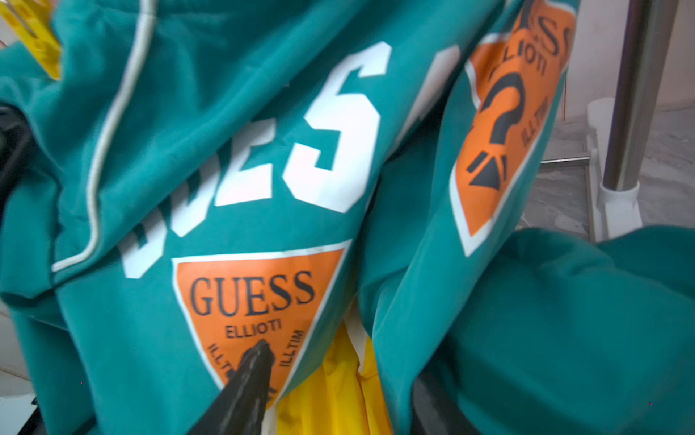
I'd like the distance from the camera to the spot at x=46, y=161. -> 13.2 cm
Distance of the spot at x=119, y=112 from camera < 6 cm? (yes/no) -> no
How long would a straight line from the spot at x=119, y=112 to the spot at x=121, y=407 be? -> 15.3 cm
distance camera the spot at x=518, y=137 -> 8.0 cm
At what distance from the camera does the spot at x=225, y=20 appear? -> 10.5 cm
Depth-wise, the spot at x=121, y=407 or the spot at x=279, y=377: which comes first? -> the spot at x=279, y=377
